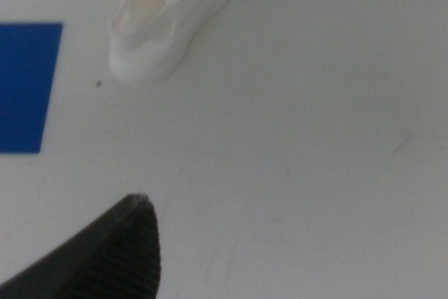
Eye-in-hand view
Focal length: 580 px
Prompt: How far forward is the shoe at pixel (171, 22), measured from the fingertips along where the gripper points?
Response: 30.5 centimetres

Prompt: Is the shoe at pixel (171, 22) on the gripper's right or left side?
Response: left

